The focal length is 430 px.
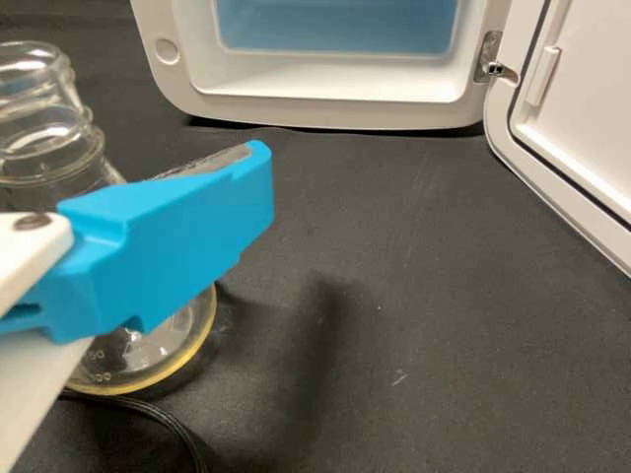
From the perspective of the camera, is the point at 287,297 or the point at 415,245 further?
the point at 415,245

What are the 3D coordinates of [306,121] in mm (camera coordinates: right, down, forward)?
(-5, -94, 350)

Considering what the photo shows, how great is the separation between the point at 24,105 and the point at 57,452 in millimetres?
141

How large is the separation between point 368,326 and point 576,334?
101 millimetres

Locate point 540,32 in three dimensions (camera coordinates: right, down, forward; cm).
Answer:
(13.2, -11.8, 24.9)

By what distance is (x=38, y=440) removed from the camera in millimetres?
185

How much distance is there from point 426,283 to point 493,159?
134mm

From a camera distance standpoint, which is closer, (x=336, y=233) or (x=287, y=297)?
(x=287, y=297)

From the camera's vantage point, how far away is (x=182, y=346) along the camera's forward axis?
0.664 ft

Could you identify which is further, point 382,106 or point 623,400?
point 382,106

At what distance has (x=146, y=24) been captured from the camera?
1.019ft

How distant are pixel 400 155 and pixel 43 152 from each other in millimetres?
245

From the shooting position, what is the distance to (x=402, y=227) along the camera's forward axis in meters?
0.27

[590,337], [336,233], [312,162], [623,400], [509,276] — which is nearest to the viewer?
[623,400]

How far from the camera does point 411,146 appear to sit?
33.4 cm

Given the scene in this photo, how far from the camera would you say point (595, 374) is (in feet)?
0.65

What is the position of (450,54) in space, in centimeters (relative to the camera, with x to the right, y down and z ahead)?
(11.7, -15.4, 36.5)

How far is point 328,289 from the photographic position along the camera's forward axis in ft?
0.78

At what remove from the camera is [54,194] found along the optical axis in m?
0.14

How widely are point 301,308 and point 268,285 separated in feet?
0.08

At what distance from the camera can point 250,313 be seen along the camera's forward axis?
0.23 metres

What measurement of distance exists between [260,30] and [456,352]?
0.36 metres

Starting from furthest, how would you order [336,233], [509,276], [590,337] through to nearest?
[336,233], [509,276], [590,337]
